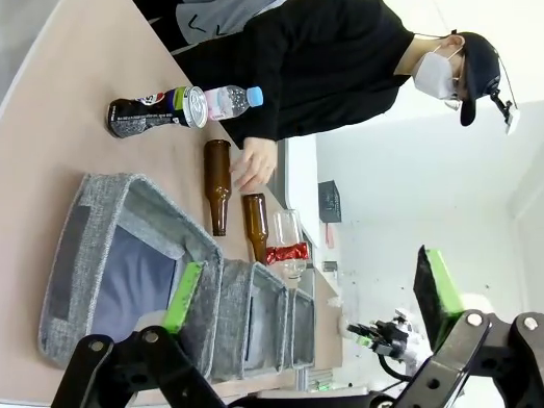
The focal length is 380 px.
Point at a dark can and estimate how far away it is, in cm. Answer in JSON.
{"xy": [181, 105], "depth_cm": 46.2}
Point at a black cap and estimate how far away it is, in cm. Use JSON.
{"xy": [482, 58], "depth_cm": 77.0}
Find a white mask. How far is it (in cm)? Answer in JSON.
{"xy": [434, 74], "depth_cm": 83.3}
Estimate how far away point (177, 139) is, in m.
0.678
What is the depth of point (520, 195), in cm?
290.8
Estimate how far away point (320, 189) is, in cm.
235.0
